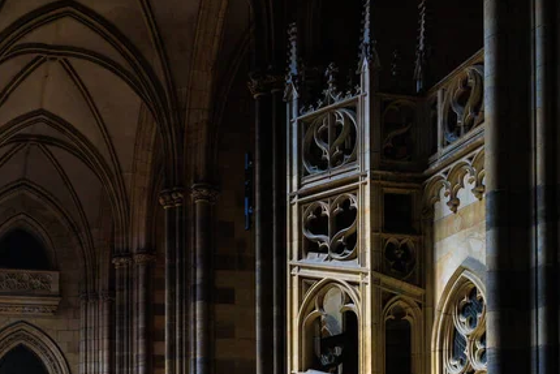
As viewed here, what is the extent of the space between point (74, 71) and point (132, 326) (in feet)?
19.2

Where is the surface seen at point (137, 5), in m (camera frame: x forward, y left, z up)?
(21.85, 2.33, 2.96)

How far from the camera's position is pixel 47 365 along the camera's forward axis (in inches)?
1273

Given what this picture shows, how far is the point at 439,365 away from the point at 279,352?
308 centimetres

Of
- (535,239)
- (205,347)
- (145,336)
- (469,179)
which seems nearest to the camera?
(535,239)

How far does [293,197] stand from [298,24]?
2.93m

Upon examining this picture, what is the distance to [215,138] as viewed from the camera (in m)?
22.4

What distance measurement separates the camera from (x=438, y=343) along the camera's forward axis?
13814mm

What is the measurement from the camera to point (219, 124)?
22491 millimetres

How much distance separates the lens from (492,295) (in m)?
10.2

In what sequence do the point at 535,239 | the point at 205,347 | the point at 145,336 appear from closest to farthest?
the point at 535,239 → the point at 205,347 → the point at 145,336

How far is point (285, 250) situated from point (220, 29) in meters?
5.89

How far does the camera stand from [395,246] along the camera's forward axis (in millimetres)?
14158

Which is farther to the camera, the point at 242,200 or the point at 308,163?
the point at 242,200

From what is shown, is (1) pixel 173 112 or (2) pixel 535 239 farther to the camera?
(1) pixel 173 112

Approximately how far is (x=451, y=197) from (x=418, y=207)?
2.97 ft

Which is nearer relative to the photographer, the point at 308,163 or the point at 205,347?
the point at 308,163

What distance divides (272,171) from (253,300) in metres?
5.93

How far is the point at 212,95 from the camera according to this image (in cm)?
2219

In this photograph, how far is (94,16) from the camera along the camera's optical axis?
73.6 feet

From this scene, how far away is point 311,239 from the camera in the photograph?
15.0m

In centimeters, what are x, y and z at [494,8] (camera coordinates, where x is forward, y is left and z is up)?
(1057, -170, 141)

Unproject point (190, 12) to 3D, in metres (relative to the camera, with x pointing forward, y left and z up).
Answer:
(21.53, 1.44, 2.81)
